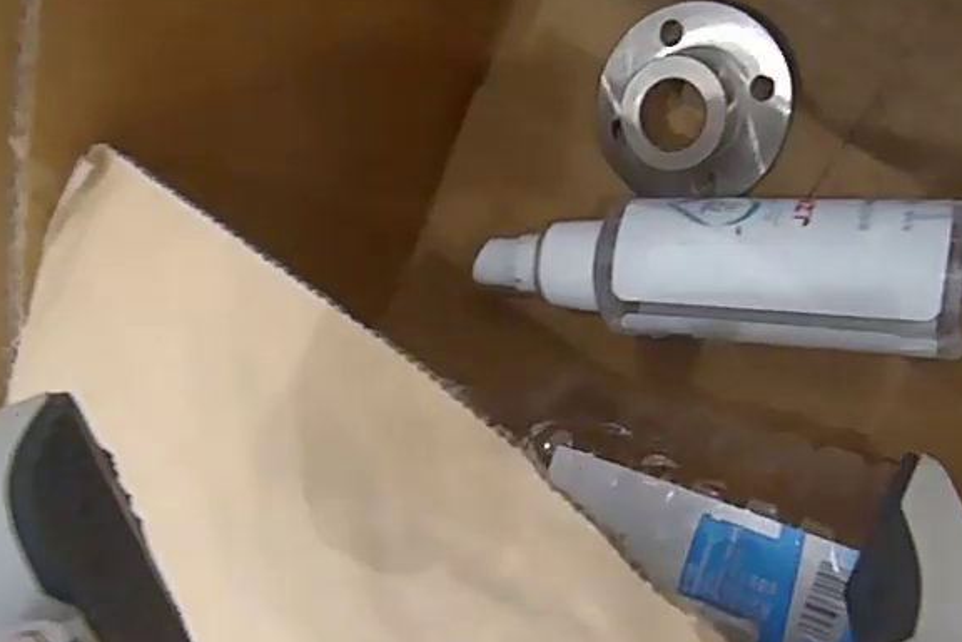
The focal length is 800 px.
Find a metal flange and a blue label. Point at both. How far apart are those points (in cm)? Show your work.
Metal flange: at (700, 94), depth ≈ 21.2 cm
Blue label: at (749, 569), depth ≈ 20.8 cm
Gap across the image ≈ 12.6 cm
Depth gap = 21.2 − 20.8 = 0.4 cm
Straight-line distance = √(gap across the image² + depth gap²) = √(12.6² + 0.4²) = 12.6 cm
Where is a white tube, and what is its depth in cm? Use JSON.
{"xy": [735, 276], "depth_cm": 21.1}
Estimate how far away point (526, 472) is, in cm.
13.8
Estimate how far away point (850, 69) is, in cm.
20.8
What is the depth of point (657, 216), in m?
0.22
